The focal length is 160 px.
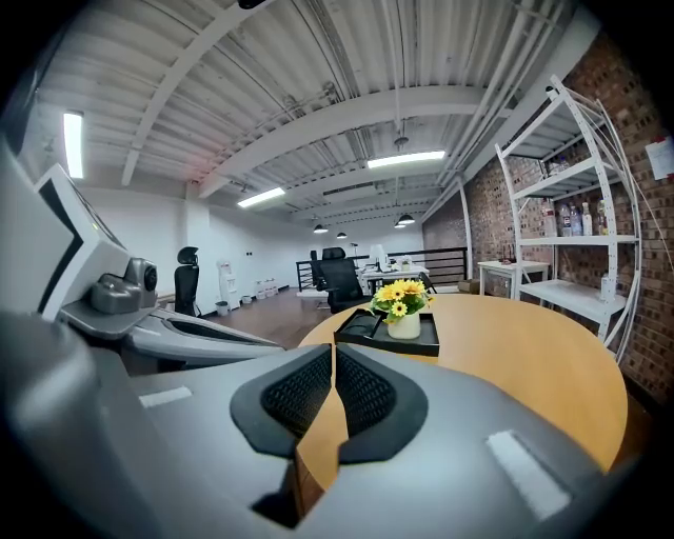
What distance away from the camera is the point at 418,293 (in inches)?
16.76
